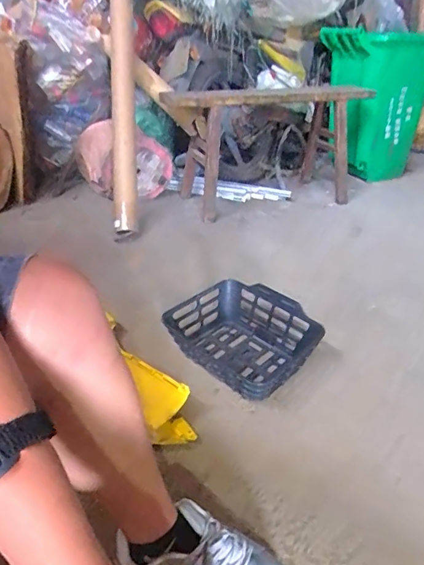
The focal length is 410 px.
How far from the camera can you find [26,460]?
27.5 cm

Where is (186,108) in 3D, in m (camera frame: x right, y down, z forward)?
(-0.097, -0.660, 1.564)

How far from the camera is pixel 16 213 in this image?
1685 millimetres

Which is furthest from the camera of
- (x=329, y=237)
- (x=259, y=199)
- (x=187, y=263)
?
(x=259, y=199)

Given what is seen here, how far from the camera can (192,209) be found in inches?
71.46

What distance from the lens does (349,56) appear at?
1.884 metres

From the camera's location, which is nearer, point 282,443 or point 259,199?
point 282,443

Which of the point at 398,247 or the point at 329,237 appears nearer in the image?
the point at 398,247

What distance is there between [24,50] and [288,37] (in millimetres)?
1207

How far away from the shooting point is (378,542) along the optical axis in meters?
0.675

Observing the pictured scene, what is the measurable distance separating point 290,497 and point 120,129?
1.402 m

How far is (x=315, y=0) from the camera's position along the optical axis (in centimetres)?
202.9

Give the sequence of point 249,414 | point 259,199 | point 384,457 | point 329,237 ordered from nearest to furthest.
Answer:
1. point 384,457
2. point 249,414
3. point 329,237
4. point 259,199

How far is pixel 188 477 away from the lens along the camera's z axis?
767 mm

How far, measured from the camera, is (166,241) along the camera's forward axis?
1500 mm

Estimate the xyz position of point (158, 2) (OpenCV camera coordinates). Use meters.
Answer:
(-0.217, -1.143, 1.681)

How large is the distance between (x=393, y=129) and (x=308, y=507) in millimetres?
1964

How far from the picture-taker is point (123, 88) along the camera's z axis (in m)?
1.670

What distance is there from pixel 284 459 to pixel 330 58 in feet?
6.177

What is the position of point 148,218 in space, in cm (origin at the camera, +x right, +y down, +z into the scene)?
(-24.3, -24.3, 157.9)

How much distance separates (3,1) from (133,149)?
3.940 ft

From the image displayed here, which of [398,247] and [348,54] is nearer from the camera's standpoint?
[398,247]

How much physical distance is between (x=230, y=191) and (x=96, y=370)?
1.594 m
